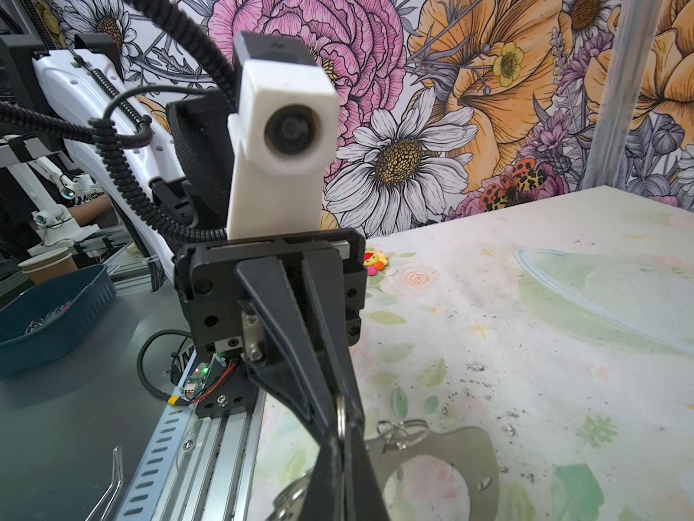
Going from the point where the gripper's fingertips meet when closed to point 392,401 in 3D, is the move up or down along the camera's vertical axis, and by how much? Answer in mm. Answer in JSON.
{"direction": "down", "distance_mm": 87}

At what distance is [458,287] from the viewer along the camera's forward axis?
0.449m

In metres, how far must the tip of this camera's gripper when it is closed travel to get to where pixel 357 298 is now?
0.096

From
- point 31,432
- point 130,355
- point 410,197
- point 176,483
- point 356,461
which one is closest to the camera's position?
point 356,461

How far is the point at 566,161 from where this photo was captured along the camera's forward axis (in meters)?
0.672

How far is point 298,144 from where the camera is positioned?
11.8 centimetres

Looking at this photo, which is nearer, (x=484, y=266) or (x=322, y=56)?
(x=484, y=266)

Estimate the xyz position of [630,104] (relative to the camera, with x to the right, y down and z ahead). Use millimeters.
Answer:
(567, -290, 604)

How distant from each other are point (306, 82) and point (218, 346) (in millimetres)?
126

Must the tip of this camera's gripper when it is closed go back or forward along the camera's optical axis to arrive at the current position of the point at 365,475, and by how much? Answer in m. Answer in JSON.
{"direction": "back", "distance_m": 0.025}

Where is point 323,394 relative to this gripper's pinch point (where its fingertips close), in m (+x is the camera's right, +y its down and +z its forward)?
(-0.008, -0.010, 0.009)

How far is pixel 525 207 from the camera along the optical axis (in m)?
0.624

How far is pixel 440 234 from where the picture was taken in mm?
599

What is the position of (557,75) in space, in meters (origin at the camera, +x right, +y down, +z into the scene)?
(0.417, -0.341, 0.598)

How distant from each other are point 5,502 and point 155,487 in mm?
171

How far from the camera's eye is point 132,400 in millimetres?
376

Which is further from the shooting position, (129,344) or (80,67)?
(129,344)

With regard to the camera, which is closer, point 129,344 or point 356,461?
point 356,461

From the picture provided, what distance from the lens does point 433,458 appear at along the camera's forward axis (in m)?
0.253

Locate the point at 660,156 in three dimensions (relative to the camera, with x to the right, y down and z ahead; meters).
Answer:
(0.601, -0.184, 0.575)

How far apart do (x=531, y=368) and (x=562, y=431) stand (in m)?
0.067

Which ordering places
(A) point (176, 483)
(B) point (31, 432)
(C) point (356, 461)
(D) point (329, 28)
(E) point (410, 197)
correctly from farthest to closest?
(E) point (410, 197) > (D) point (329, 28) > (B) point (31, 432) > (A) point (176, 483) > (C) point (356, 461)

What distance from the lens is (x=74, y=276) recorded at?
0.624 meters

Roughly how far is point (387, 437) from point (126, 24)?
0.701 metres

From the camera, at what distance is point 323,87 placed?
0.354 ft

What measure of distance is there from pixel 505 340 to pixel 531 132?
1.618ft

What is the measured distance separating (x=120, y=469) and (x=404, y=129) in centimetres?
66.4
